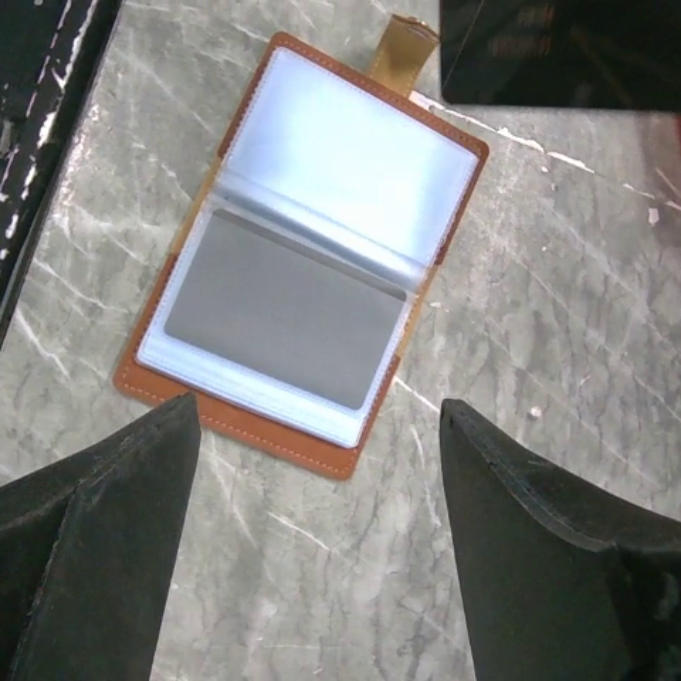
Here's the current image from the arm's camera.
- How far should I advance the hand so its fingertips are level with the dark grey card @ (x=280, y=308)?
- That'd be 88 millimetres.
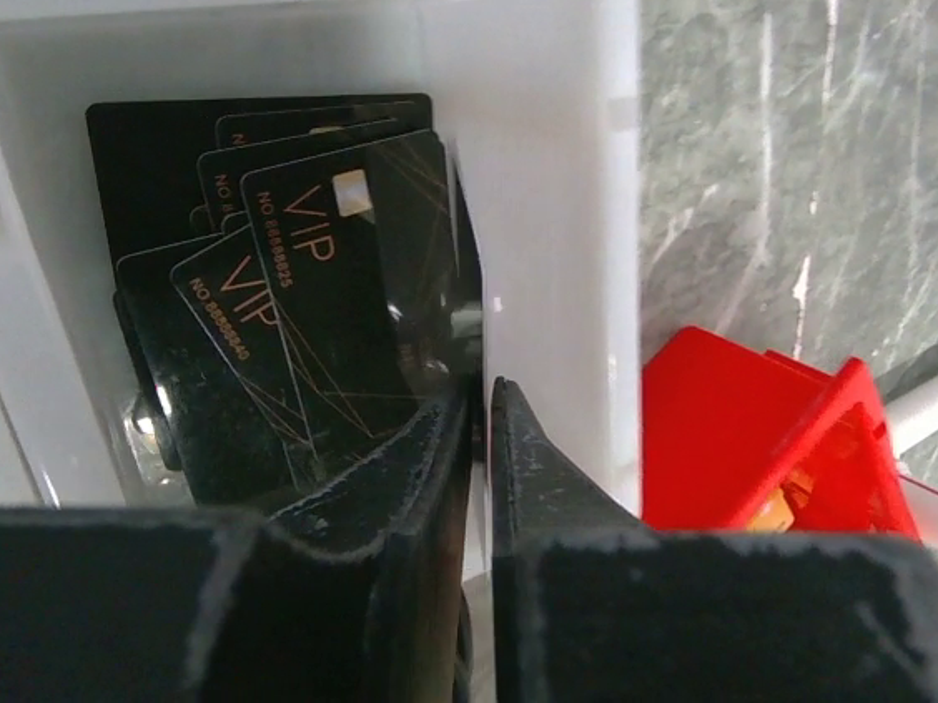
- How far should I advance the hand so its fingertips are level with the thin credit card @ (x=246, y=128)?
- That'd be 62 millimetres.
